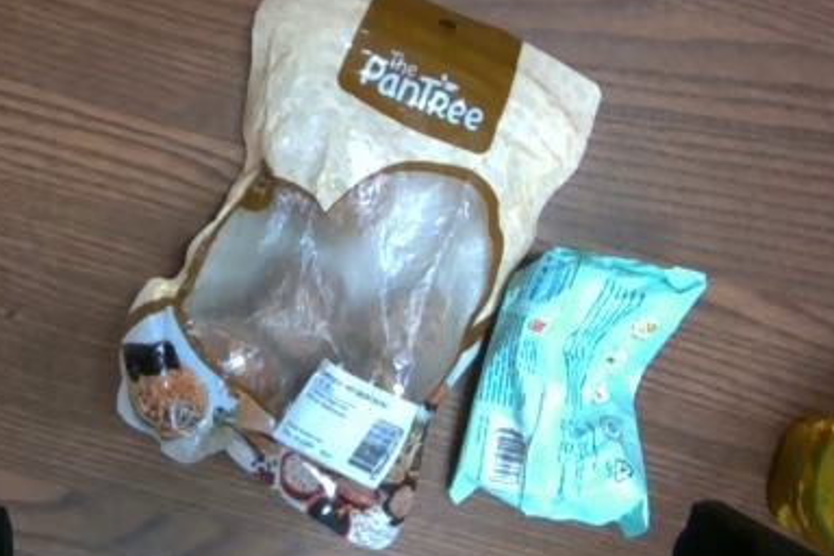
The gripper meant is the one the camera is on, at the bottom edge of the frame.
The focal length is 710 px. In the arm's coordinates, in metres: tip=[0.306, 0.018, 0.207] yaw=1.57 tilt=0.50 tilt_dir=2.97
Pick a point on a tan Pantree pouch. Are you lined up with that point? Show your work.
Tan Pantree pouch: at (298, 346)
Spot straight below the gripper: (289, 385)
Gap right in the image ≈ 0.004 m
Gap up in the image ≈ 0.015 m
Image right, in the arm's axes = (cos(yaw), sin(yaw)) = (cos(1.57), sin(1.57)) = (0.001, 1.000)
Image up, in the arm's axes = (-sin(yaw), cos(yaw)) = (-1.000, 0.001)
Move = gap right × image right + gap up × image up = 0.004 × (0.001, 1.000) + 0.015 × (-1.000, 0.001) = (-0.015, 0.004) m
Target = tip + move = (0.306, 0.018) + (-0.015, 0.004) = (0.291, 0.022) m
Distance to move = √((-0.015)² + 0.004²) = 0.016 m
Lined up (within 0.02 m)? 0.016 < 0.02, so yes
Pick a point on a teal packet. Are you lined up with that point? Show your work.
Teal packet: at (591, 313)
Spot straight below the gripper: (289, 385)
Gap right in the image ≈ 0.123 m
Gap up in the image ≈ 0.029 m
Image right, in the arm's axes = (cos(yaw), sin(yaw)) = (cos(1.57), sin(1.57)) = (0.001, 1.000)
Image up, in the arm's axes = (-sin(yaw), cos(yaw)) = (-1.000, 0.001)
Move = gap right × image right + gap up × image up = 0.123 × (0.001, 1.000) + 0.029 × (-1.000, 0.001) = (-0.029, 0.123) m
Target = tip + move = (0.306, 0.018) + (-0.029, 0.123) = (0.277, 0.141) m
Distance to move = √((-0.029)² + 0.123²) = 0.126 m
Lined up (within 0.02 m)? 0.126 ≥ 0.02, so no
